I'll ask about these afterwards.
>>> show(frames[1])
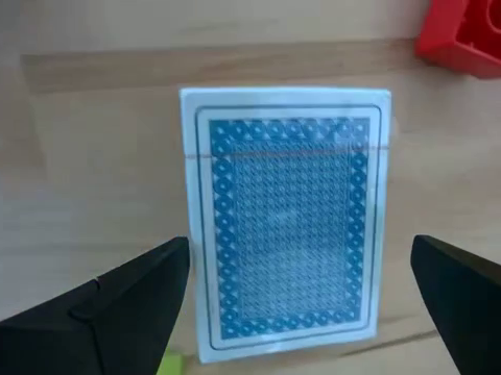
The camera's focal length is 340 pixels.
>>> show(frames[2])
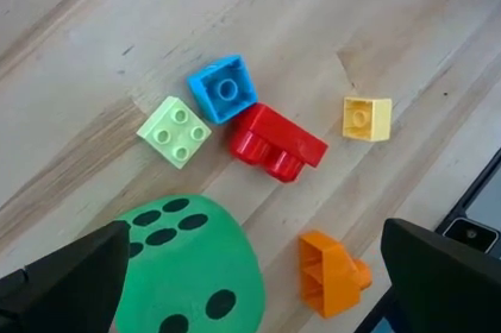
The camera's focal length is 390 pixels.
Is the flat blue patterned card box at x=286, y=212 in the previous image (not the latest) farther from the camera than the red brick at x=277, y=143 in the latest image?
No
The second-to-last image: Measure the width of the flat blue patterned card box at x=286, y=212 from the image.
Approx. 0.066 m
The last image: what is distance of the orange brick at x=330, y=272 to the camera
Approx. 0.301 m
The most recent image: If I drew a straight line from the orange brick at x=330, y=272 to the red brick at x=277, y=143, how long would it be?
Approx. 0.119 m
